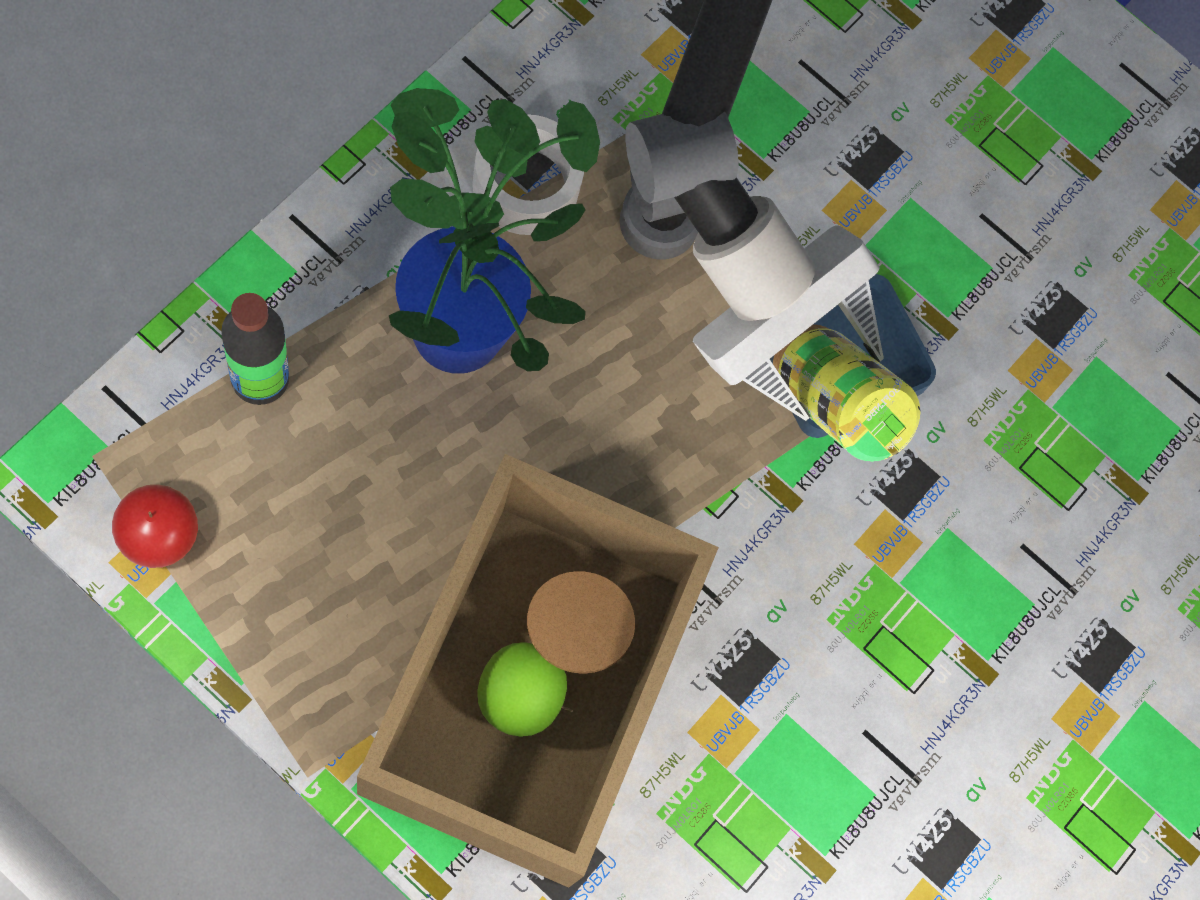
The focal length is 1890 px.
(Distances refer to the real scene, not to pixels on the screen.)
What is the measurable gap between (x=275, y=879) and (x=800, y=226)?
111.2cm

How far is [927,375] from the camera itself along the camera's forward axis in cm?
180.3

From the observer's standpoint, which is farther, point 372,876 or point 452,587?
point 372,876

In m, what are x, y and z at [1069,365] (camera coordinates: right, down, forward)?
(0.458, -0.082, 1.840)

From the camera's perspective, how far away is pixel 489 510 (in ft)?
5.25

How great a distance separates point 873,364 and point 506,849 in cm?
50.7

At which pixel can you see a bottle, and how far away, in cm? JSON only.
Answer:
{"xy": [255, 350], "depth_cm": 160.8}

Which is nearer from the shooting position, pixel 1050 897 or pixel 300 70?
pixel 1050 897

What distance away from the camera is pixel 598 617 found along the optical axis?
163.5 cm

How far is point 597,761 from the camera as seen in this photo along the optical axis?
1667 millimetres

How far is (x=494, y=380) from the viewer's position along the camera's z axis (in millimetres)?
1764

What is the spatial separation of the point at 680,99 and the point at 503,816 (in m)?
0.66

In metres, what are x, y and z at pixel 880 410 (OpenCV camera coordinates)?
(0.208, -0.029, 1.398)

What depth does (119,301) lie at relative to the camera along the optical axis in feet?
8.49

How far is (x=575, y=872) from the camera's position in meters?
1.52

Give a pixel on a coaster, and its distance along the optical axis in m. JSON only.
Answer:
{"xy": [581, 622], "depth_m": 1.631}

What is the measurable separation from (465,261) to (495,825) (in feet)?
1.53

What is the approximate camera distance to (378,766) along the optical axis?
5.010ft

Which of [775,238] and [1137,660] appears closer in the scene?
[775,238]
